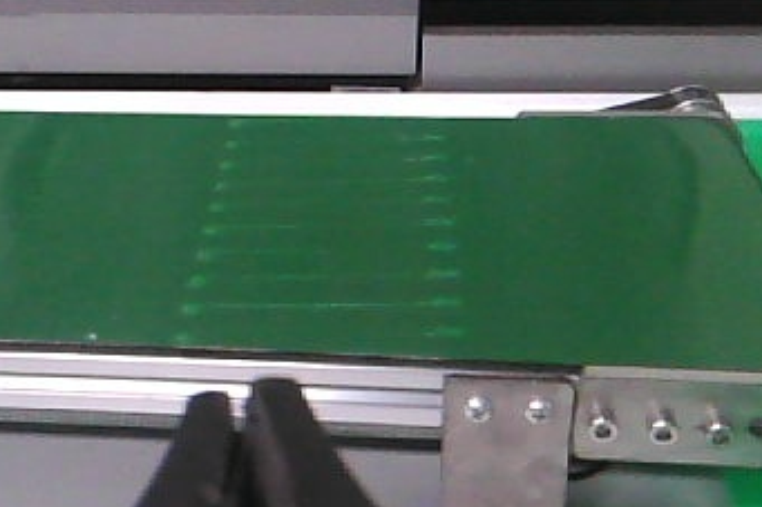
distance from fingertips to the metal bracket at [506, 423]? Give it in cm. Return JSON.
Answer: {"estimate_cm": 18.2}
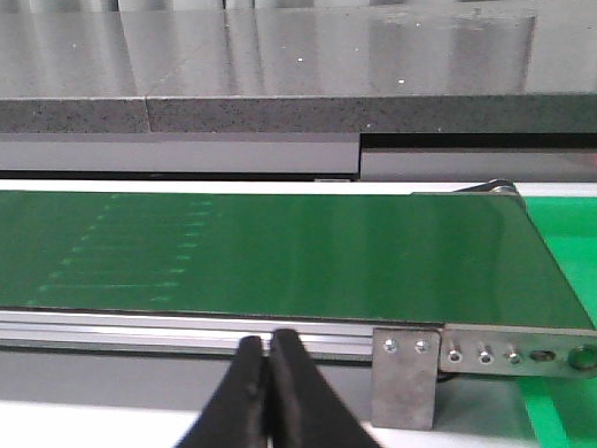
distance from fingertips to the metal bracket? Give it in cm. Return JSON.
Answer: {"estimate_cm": 18.1}
